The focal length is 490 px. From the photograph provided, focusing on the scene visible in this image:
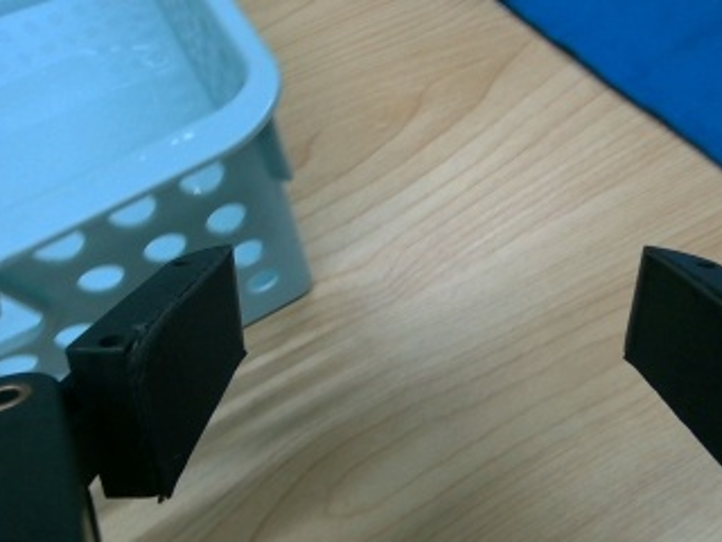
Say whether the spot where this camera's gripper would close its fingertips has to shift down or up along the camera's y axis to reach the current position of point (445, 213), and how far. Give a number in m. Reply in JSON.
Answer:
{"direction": "up", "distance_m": 0.027}

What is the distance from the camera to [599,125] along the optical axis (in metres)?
0.187

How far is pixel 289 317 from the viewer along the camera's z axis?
0.530 feet

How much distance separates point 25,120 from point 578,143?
236 mm

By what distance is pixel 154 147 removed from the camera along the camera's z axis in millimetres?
95

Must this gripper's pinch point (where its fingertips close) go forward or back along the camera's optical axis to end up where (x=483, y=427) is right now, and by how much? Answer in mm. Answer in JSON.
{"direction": "forward", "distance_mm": 25}

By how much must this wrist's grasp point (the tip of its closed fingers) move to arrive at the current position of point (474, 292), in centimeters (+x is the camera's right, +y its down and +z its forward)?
(1.9, 0.1, 4.6)

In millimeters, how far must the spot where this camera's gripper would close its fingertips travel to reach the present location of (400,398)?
45

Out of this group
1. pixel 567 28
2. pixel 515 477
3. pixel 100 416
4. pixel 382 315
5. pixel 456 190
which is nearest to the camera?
pixel 100 416

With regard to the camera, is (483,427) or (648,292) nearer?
(648,292)

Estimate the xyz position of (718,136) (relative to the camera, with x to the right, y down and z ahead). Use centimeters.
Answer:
(13.7, -5.1, 17.6)

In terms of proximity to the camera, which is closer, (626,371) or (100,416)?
(100,416)

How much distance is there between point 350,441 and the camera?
5.49 inches

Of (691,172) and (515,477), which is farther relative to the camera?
(691,172)

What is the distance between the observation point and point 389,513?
12.9cm

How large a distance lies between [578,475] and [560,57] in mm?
173

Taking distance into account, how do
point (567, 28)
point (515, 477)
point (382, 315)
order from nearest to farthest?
point (515, 477) → point (382, 315) → point (567, 28)

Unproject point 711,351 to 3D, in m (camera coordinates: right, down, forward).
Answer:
(0.054, 0.012, 0.071)

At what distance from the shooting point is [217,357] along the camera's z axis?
0.087 meters

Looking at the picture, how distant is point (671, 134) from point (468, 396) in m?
0.133

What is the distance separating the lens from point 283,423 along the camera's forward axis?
5.69 inches

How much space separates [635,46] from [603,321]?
13.6cm

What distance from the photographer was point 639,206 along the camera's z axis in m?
0.166

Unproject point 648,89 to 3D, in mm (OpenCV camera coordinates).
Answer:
(118, -75, 192)

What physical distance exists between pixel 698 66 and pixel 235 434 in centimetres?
22.9

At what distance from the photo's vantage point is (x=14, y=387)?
0.219ft

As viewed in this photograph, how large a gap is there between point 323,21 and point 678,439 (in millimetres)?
230
